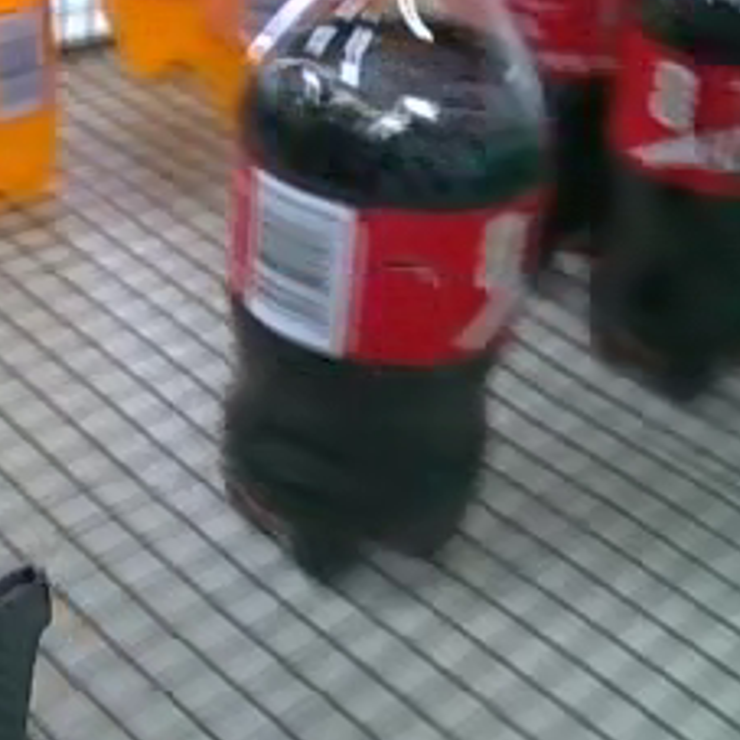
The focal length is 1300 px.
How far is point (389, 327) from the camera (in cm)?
26.6
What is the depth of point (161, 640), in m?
0.285
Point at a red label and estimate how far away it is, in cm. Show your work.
Position in the image: (392, 288)
Endpoints: (231, 255), (523, 285)
Apparent span = √((523 - 231)² + (285 - 255)²) = 294 px
True span ≈ 6.2 cm
Depth = focal length × true span / apparent span = 1300 × 6.2 / 294 = 27.4 cm
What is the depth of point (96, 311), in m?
0.375
